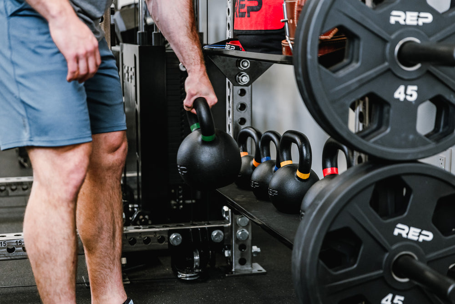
Q: Please work out how wide the black kettlebell near [207, 152] is. Round it.
A: 0.2 m
Q: The black kettlebell near [207, 152], length end to end? Round it.
A: 0.3 m
Q: Quick check: width of the weight stack? Round it.
A: 0.2 m
Q: Distance of the black kettlebell near [207, 152] from the lens? Round it.
A: 2.4 m
Q: What is the distance between the camera and the red band kettlebell near [326, 171]? Round it.
A: 2.2 m
Q: depth from camera for the weight stack
Round it.
A: 3.0 m
Q: How long is the red band kettlebell near [326, 171] please? Round it.
A: 0.2 m
